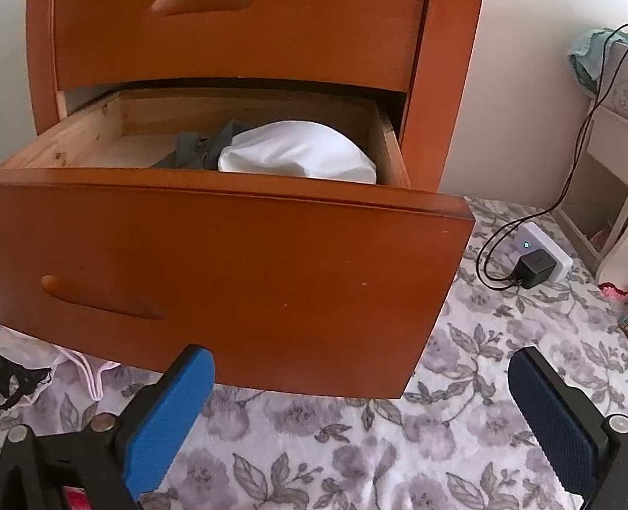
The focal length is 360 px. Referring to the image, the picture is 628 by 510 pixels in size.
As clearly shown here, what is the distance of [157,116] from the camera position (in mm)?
414

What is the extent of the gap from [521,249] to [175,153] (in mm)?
555

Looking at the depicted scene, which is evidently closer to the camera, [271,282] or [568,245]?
[271,282]

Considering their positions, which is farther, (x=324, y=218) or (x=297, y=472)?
(x=297, y=472)

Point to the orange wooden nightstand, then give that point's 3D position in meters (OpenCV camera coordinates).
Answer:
(248, 10), at (-0.061, -0.203, 0.243)

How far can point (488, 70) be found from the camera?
53.4cm

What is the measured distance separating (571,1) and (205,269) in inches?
29.92

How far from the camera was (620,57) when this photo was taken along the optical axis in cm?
36.7

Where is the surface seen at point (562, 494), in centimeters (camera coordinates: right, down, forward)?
(24.4, 25.4, 23.4)

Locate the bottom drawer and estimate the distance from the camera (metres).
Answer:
(202, 264), 0.156 metres

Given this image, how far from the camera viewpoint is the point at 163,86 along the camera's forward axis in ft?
1.317

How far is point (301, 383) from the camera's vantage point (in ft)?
0.684

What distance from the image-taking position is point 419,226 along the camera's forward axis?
13.5cm

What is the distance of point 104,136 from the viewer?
1.261ft

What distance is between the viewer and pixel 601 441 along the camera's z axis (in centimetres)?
5.2

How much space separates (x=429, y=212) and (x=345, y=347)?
8.9 cm

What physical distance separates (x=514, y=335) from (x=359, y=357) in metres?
0.331

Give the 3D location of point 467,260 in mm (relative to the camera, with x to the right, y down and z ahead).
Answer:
(245, 11, 528)

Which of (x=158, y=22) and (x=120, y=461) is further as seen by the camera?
(x=158, y=22)

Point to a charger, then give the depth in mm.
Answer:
[534,269], 464 mm
